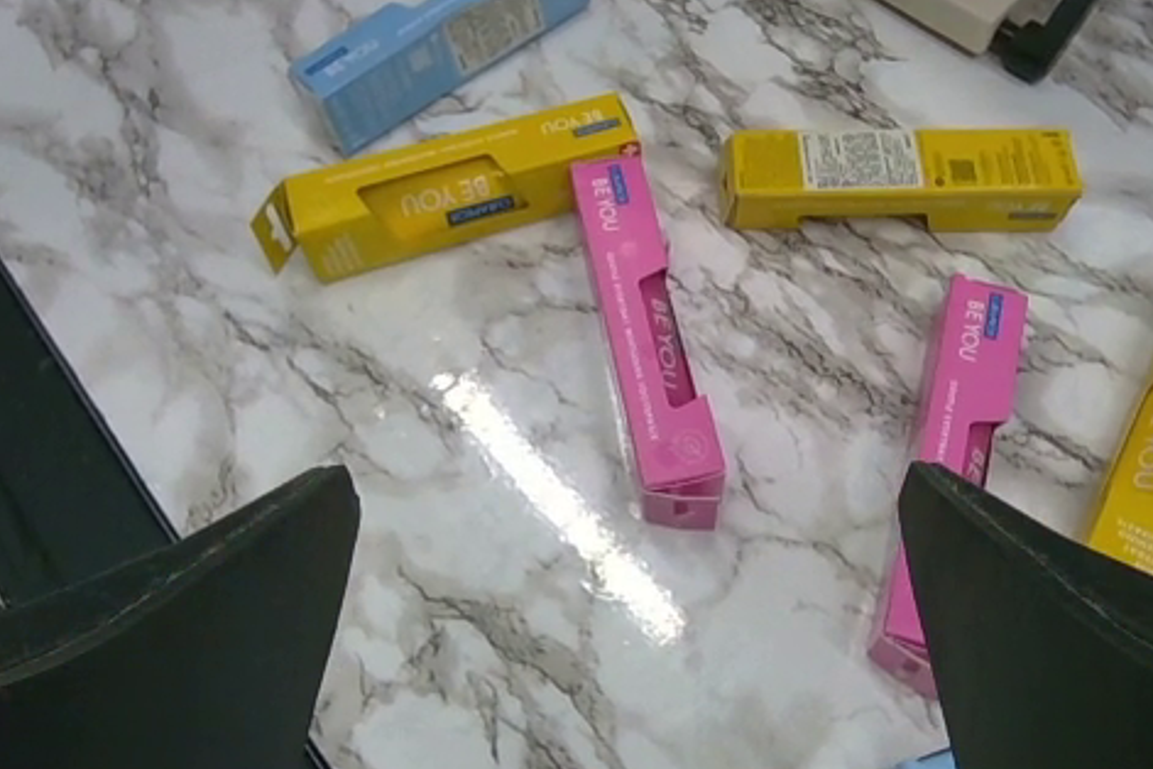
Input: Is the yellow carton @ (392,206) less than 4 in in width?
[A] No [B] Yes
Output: [B]
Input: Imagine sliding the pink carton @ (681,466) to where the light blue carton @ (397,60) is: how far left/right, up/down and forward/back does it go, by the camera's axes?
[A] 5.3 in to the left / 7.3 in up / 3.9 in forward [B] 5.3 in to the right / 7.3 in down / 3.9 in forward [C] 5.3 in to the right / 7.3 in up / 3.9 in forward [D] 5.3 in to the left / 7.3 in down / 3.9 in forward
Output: [A]
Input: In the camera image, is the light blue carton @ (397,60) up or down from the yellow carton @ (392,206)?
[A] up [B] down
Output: [A]
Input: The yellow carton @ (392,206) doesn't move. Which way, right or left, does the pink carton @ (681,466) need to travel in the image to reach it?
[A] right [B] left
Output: [B]
